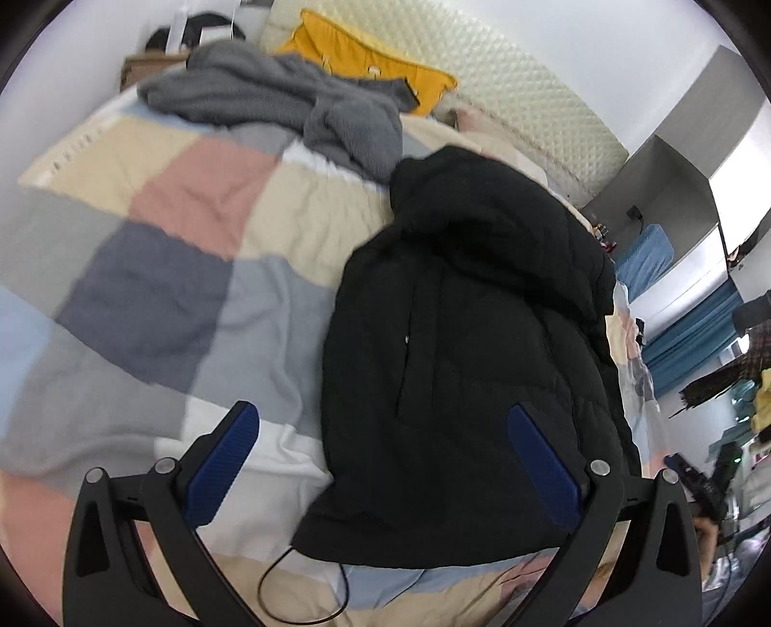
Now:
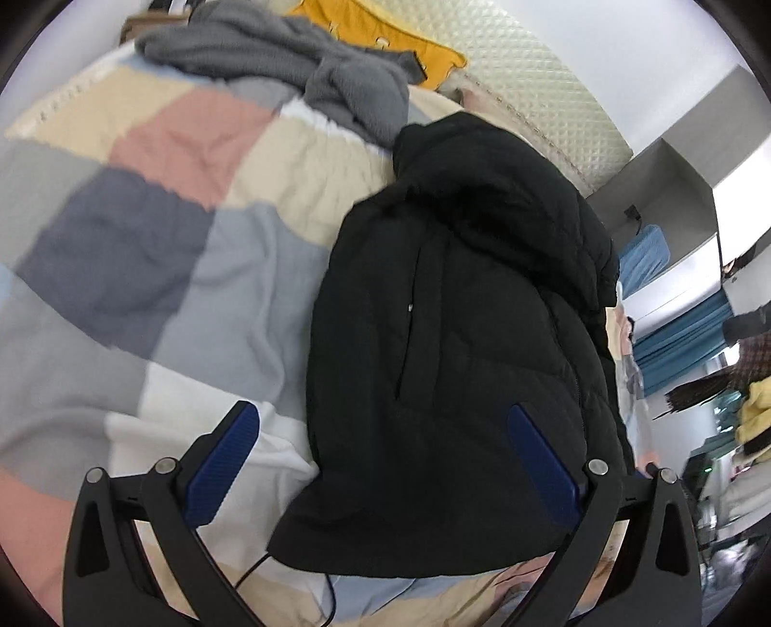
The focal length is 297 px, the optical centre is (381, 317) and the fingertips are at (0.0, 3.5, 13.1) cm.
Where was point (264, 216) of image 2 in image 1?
[276, 267]
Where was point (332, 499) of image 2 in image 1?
[344, 502]
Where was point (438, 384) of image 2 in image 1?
[433, 402]
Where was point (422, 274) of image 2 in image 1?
[418, 305]
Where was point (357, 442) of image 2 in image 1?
[362, 453]
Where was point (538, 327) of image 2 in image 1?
[529, 345]
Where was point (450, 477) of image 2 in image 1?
[445, 482]
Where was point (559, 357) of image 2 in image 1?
[550, 371]
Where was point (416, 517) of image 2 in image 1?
[416, 516]
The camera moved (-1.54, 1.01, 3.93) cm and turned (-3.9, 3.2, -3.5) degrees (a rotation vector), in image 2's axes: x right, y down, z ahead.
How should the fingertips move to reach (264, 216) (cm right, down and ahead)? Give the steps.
Match in image 1: (276, 267)
Lens distortion: too large to triangulate
Depth ≈ 23.4 cm
Right of the camera ≈ -10.2 cm
Down from the camera ≈ -8.9 cm
Offset = (right, down, depth) - fingertips = (-10.2, -8.9, 23.4) - (0.0, 3.5, 13.1) = (-10.2, -12.4, 10.3) cm
Between the fingers? no
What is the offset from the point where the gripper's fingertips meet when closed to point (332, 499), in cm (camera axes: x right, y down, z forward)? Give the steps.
Match in image 1: (344, 502)
Lens distortion: too large to triangulate
Depth ≈ 14.3 cm
Right of the camera ≈ -2.8 cm
Down from the camera ≈ 10.2 cm
Offset = (right, down, depth) - fingertips = (-2.8, 10.2, 14.3) - (0.0, 3.5, 13.1) = (-2.8, 6.7, 1.2) cm
Between the fingers? no
